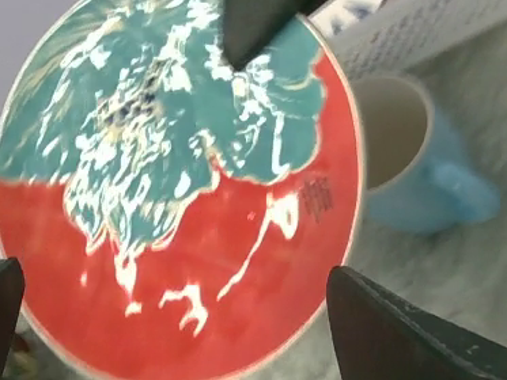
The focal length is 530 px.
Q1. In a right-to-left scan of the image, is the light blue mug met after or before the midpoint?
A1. Before.

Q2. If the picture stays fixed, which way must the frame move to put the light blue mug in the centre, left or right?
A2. Right.

